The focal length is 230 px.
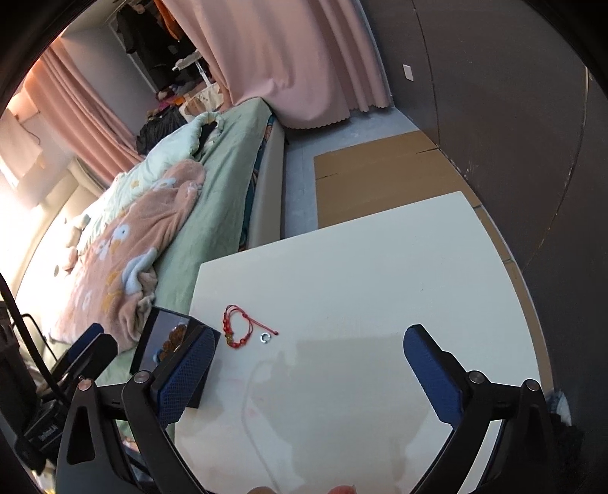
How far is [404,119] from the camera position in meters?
1.201

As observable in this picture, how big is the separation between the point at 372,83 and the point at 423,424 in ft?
5.437

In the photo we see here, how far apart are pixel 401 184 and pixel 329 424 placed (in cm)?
95.9

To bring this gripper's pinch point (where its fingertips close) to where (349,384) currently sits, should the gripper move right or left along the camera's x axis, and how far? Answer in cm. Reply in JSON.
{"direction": "right", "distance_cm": 3.9}

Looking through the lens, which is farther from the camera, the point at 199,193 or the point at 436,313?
the point at 199,193

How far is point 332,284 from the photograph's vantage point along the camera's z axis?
0.897 ft

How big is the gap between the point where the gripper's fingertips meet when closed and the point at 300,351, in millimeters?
130

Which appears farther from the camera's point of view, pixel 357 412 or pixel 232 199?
pixel 232 199

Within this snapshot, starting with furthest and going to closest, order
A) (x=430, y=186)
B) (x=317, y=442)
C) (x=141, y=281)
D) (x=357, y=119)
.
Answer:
(x=357, y=119), (x=430, y=186), (x=141, y=281), (x=317, y=442)

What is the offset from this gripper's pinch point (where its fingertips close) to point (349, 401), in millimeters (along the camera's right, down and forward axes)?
(39, 98, 66)

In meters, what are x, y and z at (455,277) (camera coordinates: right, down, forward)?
(0.159, 0.017, 0.215)

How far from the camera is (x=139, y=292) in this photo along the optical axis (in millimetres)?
385

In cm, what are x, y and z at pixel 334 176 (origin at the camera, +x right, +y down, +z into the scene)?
(13.7, -42.4, 111.1)

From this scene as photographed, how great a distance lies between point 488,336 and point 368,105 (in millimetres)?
1612

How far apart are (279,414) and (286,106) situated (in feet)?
4.898

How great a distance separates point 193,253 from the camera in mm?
431

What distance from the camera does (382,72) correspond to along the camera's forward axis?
3.613 feet

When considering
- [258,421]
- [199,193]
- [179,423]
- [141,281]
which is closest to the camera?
[258,421]

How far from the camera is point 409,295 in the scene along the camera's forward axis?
9.04 inches

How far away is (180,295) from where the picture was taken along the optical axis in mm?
377

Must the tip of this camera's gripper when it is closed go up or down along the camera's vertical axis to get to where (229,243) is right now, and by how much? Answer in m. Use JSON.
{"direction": "up", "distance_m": 0.080}

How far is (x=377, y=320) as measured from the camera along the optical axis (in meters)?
0.230

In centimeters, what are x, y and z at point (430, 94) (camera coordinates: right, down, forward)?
(55.5, -75.7, 74.9)

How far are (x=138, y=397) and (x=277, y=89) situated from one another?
1.555 metres

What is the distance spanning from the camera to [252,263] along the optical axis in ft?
1.123

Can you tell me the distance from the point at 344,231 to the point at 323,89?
50.61 inches

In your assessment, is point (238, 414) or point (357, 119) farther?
point (357, 119)
